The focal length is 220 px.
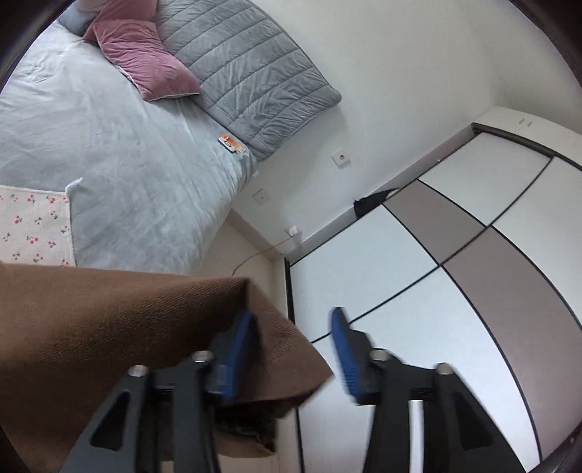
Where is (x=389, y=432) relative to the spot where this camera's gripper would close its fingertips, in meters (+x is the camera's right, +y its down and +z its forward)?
(0.026, 0.013, -0.087)

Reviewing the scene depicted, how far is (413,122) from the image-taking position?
1051 millimetres

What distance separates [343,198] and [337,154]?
28.5 centimetres

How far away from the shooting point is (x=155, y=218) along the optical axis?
1.125 feet

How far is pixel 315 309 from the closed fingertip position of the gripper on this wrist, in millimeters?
987

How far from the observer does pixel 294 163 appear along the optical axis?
3.943 feet

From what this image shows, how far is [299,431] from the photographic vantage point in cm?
64.0

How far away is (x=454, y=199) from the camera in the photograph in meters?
0.88

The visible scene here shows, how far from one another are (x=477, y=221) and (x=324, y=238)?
3.109 feet

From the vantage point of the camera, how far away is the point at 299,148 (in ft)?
3.78

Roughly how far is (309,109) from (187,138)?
2.155 ft

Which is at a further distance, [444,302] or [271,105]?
[271,105]

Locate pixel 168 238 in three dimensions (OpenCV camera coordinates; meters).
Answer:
(-0.212, -0.026, 0.350)

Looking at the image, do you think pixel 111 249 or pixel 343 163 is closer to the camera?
pixel 111 249

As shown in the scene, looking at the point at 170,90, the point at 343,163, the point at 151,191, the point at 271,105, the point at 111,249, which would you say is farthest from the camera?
the point at 343,163

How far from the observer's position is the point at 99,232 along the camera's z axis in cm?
22.8

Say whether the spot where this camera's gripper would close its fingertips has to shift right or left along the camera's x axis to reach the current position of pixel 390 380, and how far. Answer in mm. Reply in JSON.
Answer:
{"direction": "right", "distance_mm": 33}

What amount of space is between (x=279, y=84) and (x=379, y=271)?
3.346 feet

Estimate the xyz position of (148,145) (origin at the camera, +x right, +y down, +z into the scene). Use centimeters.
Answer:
(-35.0, -26.5, 42.7)

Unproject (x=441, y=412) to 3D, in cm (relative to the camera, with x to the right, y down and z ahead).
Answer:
(4.9, 5.2, 4.7)

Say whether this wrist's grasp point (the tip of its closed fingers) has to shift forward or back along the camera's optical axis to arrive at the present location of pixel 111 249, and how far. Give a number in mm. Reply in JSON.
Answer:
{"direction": "forward", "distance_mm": 108}

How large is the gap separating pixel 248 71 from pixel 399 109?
2.860ft

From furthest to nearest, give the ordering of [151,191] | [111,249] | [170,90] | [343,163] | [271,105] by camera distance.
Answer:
1. [343,163]
2. [271,105]
3. [170,90]
4. [151,191]
5. [111,249]

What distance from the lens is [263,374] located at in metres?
0.10

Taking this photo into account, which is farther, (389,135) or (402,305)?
(389,135)

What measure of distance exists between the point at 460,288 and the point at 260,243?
1.19 meters

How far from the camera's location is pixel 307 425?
632 mm
